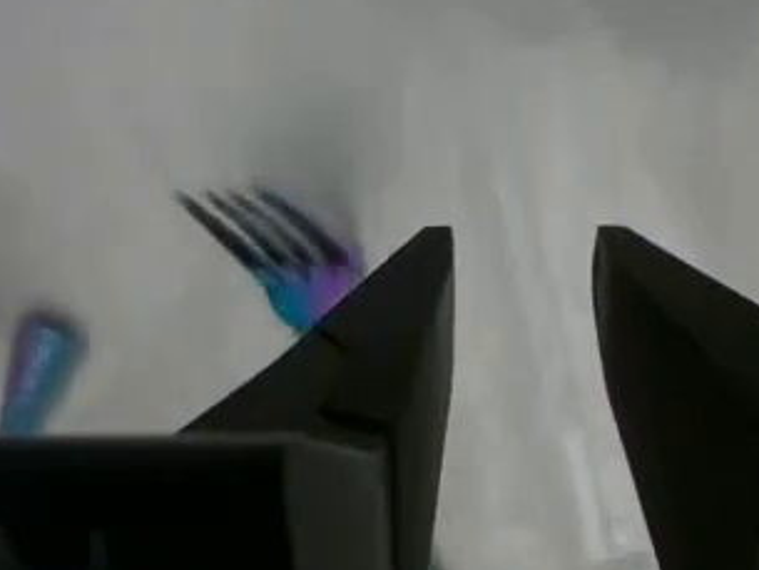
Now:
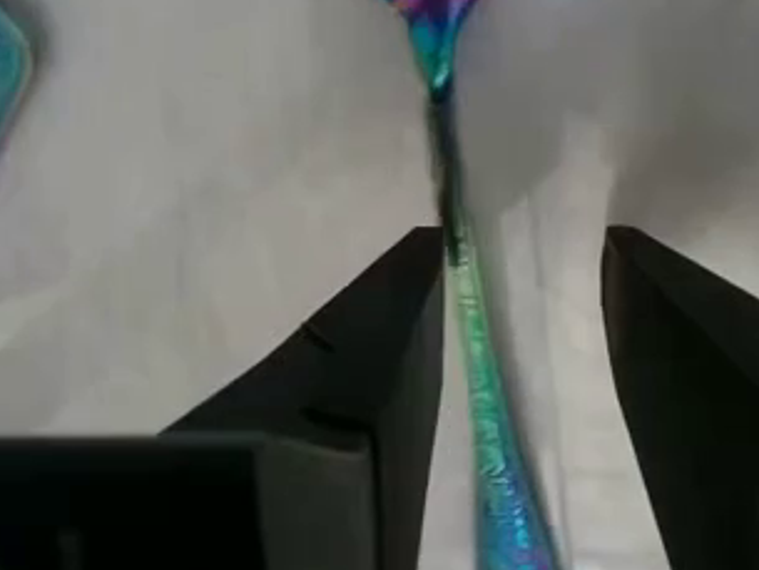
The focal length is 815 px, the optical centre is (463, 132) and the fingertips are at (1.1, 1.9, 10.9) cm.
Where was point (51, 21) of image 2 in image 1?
[87, 332]
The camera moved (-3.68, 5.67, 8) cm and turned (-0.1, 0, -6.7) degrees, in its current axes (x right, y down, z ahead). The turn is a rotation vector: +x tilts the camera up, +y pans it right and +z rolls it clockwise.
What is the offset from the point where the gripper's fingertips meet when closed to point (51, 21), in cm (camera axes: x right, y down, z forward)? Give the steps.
In image 1: (87, 332)
Lens distortion: small
With the camera's turn undone = (87, 332) rotated by (0.1, 0, 6.7) degrees = (66, 285)
Parallax in y = 285 - 21 = 264 px
Pixels from centre = 285 - 132 = 153 px
Depth = (focal length * move down - pixels from centre * move ahead) / parallax = (815 * 5.67 - 153 * 8) / 264 = (4621.05 - 1224) / 264 = 3397.05 / 264 = 12.9 cm
Right of the camera = (x - centre x) * depth / focal length = (51 - 463) * 12.9 / 815 = -6.5 cm
Down from the camera = (y - centre y) * depth / focal length = (21 - 132) * 12.9 / 815 = -1.8 cm
From the fingertips = (right, down, depth) - fingertips = (-6.5, -1.8, 12.9) - (1.1, 1.9, 10.9) = (-7.6, -3.7, 2.0) cm
Between the fingers? no
